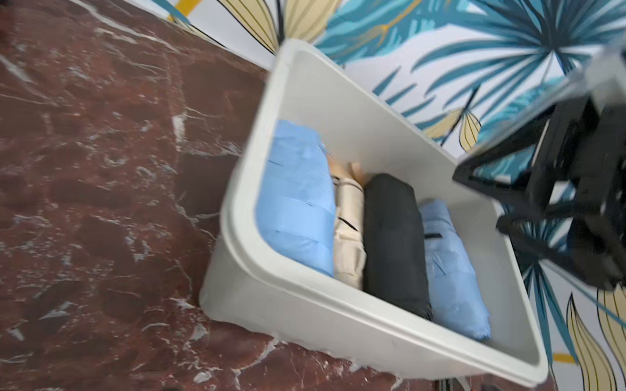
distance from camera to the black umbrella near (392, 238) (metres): 0.271
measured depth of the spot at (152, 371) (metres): 0.226
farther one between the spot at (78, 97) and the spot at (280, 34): spot at (280, 34)
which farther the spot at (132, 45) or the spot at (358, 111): spot at (132, 45)
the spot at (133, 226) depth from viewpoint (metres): 0.272
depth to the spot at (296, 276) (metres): 0.157
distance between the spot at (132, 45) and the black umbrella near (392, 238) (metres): 0.346
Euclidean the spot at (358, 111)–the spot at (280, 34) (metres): 0.252
